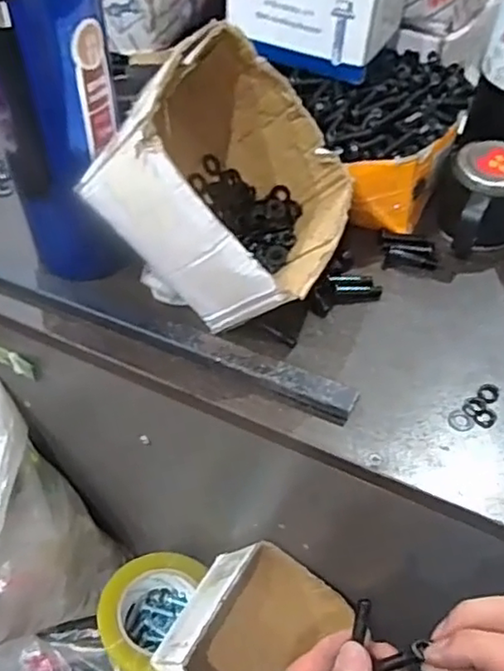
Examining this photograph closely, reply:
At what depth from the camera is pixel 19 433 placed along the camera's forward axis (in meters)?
0.55

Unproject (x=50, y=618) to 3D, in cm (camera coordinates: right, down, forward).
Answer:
(-22.2, 31.4, 64.1)

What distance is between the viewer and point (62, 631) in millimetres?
806

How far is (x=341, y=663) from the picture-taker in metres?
0.31

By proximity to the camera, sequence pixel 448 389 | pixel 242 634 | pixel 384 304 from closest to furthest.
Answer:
pixel 448 389 < pixel 384 304 < pixel 242 634

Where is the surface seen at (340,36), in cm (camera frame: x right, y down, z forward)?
(6.1, -20.3, 49.5)

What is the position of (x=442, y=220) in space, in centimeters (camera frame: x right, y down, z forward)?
(15.5, -8.7, 54.6)

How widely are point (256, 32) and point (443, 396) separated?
309mm

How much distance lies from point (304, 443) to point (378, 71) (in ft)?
1.00

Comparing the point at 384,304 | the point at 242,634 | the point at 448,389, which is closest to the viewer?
the point at 448,389

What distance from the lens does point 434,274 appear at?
19.71 inches

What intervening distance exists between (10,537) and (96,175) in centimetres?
33.9

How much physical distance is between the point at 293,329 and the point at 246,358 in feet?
0.17

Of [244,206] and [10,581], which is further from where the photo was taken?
[10,581]

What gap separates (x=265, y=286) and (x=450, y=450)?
0.15 m

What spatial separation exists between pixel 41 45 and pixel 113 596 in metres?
0.43

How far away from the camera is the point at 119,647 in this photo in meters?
0.52

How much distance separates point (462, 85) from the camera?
52.8 cm

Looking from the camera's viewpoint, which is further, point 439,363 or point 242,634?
point 242,634

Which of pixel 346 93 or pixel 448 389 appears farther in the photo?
pixel 346 93

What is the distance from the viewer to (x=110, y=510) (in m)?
0.64

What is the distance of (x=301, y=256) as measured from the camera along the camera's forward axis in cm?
45.2

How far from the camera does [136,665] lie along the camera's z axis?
51.5cm
